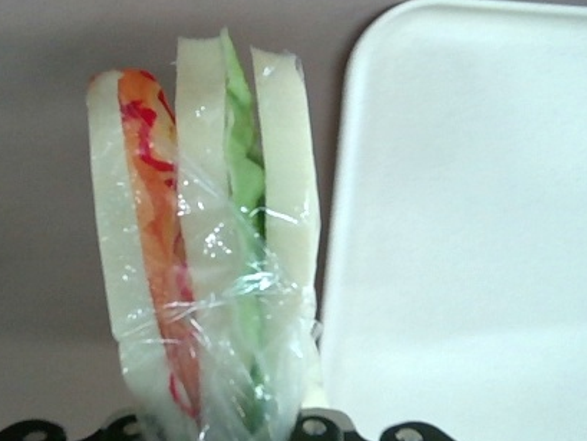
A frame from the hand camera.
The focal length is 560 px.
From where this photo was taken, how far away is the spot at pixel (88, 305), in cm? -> Roughly 28.6 centimetres.
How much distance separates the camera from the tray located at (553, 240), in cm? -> Roughly 26.7 centimetres.
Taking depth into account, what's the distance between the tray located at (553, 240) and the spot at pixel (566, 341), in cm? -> Roughly 6.0 centimetres.
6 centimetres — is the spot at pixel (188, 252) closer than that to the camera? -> Nope.
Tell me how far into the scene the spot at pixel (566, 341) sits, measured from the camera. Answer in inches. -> Roughly 11.4 inches.
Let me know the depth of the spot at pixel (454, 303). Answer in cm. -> Roughly 28.1 centimetres.
